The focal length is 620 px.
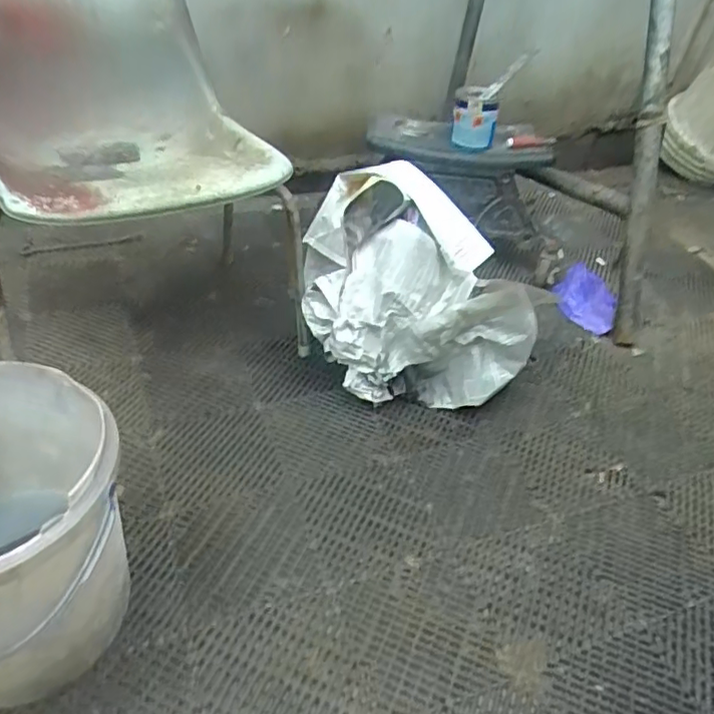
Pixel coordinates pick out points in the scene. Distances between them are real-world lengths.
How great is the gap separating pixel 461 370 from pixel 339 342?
239 millimetres

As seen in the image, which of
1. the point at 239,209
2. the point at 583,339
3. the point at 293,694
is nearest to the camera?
the point at 293,694

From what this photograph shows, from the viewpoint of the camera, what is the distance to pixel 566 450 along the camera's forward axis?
3.806 feet

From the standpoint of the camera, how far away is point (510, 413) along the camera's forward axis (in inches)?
48.00

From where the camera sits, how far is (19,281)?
55.05 inches

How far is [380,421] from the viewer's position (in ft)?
3.882

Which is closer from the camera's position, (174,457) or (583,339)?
(174,457)

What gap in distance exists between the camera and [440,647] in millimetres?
844

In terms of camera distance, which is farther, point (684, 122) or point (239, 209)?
point (684, 122)

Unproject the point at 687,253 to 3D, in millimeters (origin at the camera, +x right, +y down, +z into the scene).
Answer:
(984, -309, 1848)

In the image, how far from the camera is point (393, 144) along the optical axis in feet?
4.608

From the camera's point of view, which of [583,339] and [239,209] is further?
[239,209]

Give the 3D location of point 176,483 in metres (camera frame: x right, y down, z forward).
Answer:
(-0.295, 0.208, 1.017)

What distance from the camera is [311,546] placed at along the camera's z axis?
94.8cm

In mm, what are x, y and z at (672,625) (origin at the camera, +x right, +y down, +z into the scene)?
(455, 387, 896)

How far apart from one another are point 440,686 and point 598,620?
0.260 meters

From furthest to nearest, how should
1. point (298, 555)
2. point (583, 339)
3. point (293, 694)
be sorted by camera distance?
1. point (583, 339)
2. point (298, 555)
3. point (293, 694)

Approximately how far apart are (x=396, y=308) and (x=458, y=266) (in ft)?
0.449

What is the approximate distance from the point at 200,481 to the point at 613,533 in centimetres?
68.4

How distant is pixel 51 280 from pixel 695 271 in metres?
1.701

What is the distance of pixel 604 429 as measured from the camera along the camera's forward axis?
47.65 inches

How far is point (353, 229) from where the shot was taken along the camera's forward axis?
1081 mm

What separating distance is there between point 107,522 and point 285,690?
0.331 m
